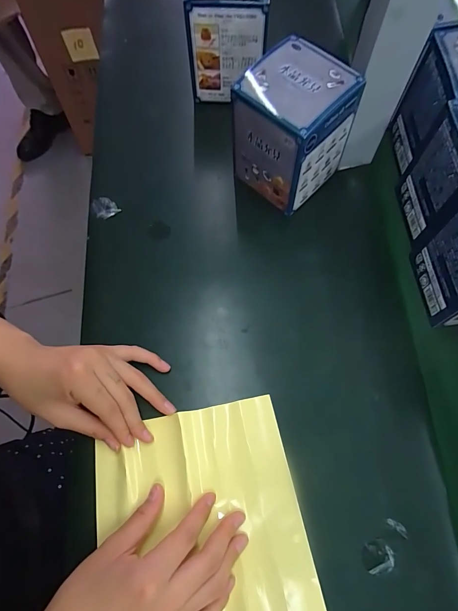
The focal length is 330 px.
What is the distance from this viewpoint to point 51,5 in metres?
1.122

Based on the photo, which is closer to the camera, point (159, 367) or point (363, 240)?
point (159, 367)

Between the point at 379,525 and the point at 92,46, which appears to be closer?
the point at 379,525

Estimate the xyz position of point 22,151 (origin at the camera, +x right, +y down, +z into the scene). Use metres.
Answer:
(-0.826, -0.577, 1.483)

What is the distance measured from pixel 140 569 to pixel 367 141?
0.425 metres

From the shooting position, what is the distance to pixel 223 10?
0.372 metres

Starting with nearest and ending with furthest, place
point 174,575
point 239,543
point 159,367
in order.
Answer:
point 174,575
point 239,543
point 159,367

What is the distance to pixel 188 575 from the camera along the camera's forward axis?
191 millimetres

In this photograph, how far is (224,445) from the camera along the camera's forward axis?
26.7 cm

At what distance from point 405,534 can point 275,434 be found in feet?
0.411

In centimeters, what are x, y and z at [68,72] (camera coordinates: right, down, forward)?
(-52.9, -72.9, 127.2)

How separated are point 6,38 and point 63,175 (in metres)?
0.417

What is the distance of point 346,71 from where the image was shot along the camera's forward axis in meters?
0.316

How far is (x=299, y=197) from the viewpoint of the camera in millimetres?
358

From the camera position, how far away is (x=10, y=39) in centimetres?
123.6

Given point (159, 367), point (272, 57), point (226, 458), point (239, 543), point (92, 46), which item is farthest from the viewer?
point (92, 46)

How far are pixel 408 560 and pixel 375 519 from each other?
35 mm

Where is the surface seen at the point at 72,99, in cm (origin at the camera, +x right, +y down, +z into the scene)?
(-56.3, -70.3, 136.8)

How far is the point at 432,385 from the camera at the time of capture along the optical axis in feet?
1.062

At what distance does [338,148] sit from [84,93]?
127.7cm

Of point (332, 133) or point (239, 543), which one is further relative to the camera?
point (332, 133)

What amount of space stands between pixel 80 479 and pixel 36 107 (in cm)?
152.2

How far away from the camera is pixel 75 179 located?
5.009ft
